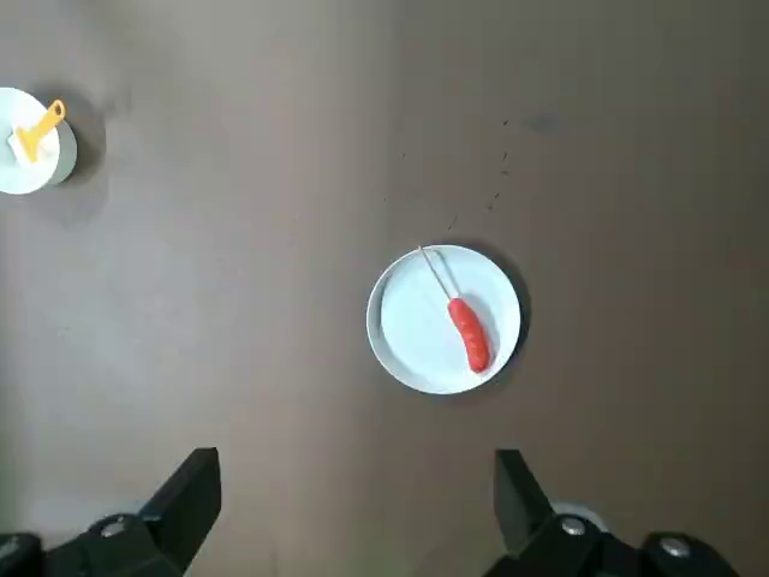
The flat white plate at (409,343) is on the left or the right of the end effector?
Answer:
right
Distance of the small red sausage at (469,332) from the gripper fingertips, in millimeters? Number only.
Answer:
406
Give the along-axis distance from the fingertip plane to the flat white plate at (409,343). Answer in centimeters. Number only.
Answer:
42
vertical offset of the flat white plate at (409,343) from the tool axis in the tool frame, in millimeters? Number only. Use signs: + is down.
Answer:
60
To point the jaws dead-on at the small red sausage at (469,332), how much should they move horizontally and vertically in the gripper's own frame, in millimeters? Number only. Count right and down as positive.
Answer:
(105, 40)
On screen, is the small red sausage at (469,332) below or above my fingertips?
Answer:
above
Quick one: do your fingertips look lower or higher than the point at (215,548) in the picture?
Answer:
higher
